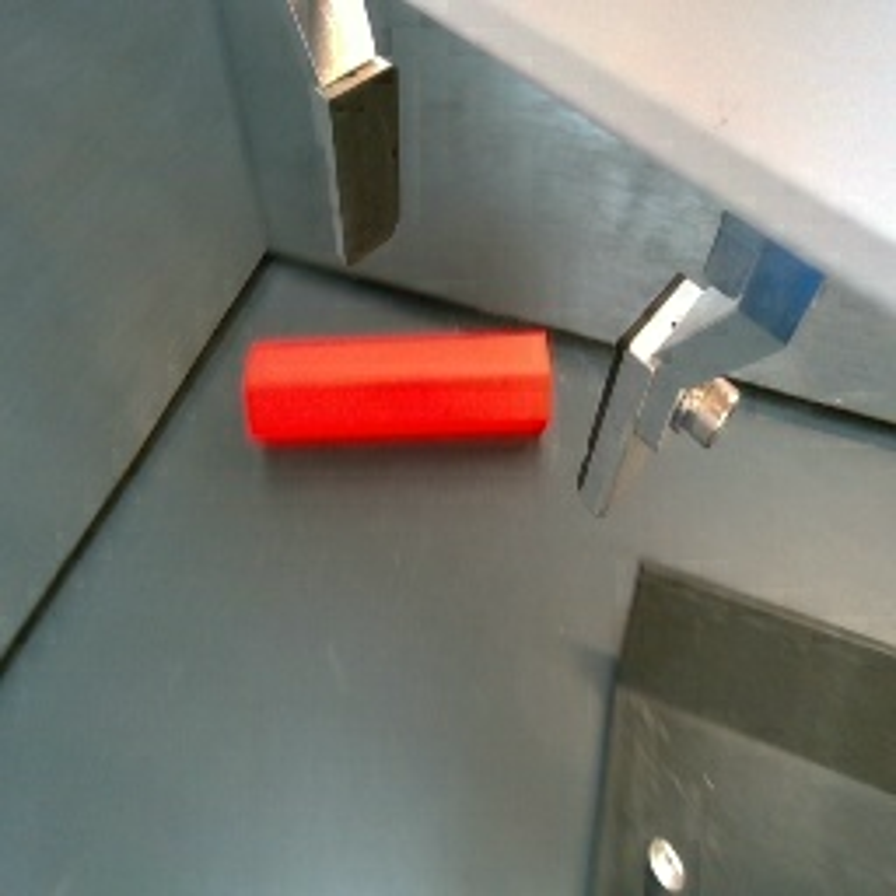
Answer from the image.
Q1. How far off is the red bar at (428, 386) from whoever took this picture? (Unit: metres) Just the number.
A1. 0.267

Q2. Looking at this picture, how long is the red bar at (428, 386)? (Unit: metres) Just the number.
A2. 0.148

